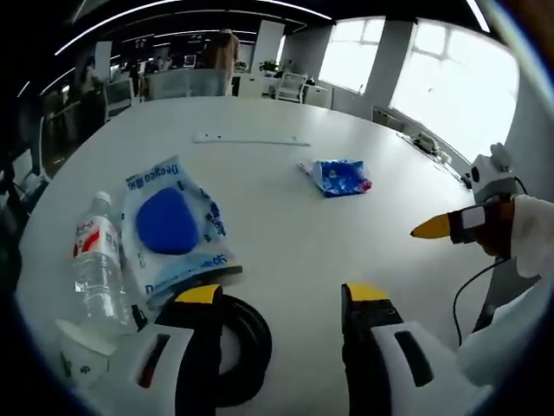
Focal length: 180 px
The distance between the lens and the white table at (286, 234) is 23 centimetres.
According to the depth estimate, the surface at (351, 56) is 255 centimetres from the camera.
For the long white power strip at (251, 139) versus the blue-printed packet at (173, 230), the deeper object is the long white power strip.
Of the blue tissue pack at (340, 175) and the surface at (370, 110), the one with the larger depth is the surface at (370, 110).
